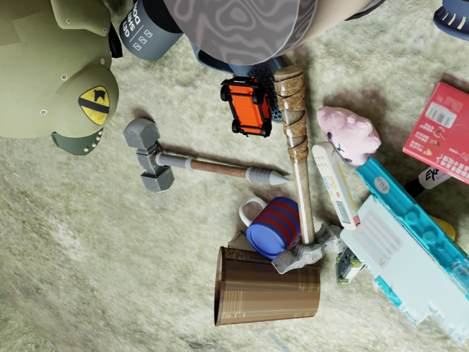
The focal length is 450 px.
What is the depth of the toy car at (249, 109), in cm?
58.7
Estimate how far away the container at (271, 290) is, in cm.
78.7
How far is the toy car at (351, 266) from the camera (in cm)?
74.5
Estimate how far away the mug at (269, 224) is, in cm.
76.5
